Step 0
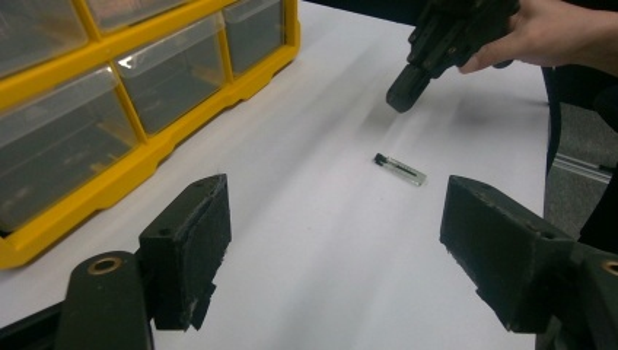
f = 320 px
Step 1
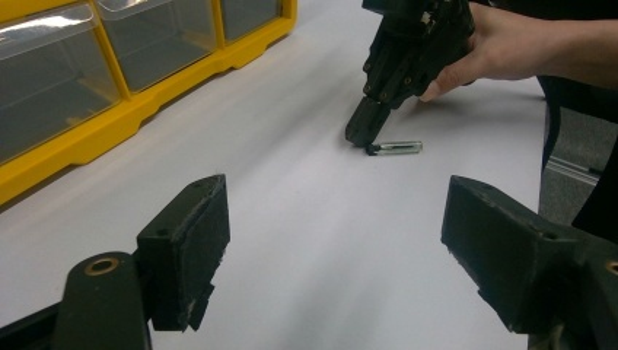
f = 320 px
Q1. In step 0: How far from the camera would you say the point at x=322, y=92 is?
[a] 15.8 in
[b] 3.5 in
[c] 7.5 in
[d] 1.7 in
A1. a

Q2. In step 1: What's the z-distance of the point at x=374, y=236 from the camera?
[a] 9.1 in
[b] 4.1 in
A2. a

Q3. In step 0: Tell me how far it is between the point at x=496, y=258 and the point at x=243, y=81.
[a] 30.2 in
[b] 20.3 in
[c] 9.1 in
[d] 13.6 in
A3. d

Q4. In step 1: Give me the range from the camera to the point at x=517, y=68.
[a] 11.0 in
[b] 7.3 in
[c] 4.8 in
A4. a

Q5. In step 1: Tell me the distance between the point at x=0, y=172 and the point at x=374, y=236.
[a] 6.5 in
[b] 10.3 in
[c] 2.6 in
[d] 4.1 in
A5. b

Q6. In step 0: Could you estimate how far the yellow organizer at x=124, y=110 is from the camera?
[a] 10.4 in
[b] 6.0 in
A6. a

